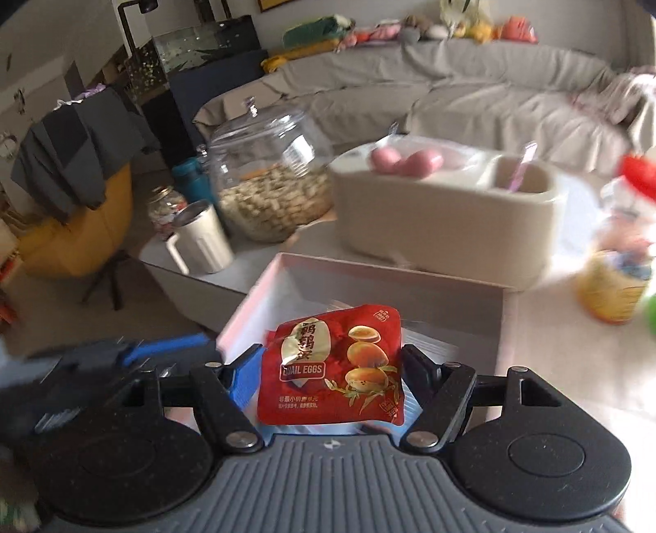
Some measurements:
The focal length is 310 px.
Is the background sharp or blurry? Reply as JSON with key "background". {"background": "blurry"}
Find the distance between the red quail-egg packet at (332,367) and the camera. 12cm.
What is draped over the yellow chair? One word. Clothing
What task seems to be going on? The gripper is picking up or placing a red snack packet at an open box.
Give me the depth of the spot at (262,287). 26cm.
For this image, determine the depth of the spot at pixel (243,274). 59cm.
